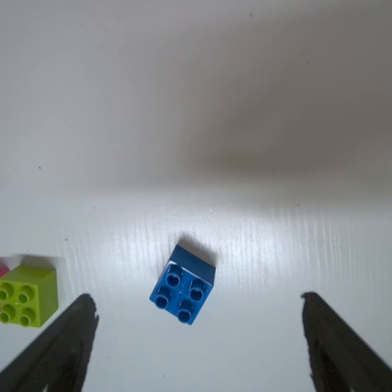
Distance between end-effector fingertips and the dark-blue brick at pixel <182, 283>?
around 6.6 cm

